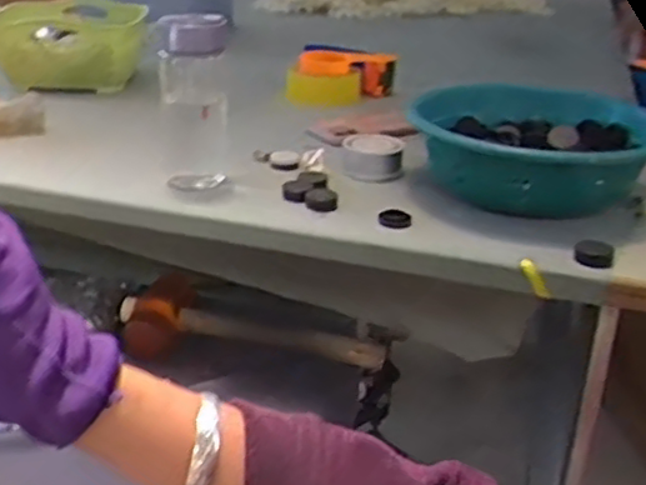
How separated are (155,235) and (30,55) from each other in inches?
19.72

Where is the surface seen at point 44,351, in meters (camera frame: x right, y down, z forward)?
(-0.122, 0.048, 0.329)

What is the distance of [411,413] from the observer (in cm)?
158.4

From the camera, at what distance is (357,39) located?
6.776 ft

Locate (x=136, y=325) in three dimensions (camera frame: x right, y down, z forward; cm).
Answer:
(-20.2, 9.0, 82.3)

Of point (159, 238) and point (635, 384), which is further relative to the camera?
point (635, 384)

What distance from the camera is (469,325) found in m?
0.850

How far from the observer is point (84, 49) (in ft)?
3.743

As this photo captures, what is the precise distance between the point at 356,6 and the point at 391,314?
124.6cm

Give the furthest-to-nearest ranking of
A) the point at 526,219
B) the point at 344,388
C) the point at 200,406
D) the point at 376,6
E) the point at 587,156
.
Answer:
the point at 376,6, the point at 344,388, the point at 526,219, the point at 587,156, the point at 200,406

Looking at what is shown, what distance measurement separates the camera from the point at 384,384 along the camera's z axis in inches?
51.21

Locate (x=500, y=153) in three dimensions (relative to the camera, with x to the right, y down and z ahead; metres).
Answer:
(0.158, -0.080, 0.694)

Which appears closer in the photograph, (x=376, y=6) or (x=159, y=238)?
(x=159, y=238)

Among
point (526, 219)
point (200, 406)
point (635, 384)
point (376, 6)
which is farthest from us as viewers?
point (376, 6)

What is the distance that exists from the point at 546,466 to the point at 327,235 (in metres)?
1.096

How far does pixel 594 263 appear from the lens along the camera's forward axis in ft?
2.194

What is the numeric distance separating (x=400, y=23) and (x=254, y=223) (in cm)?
140.1

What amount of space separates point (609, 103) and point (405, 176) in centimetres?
23.2

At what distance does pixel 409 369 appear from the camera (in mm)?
1498

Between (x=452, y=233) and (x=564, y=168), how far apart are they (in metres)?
0.114

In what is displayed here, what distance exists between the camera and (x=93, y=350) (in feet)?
1.134

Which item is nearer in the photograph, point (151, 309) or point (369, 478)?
point (369, 478)

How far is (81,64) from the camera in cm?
115.9
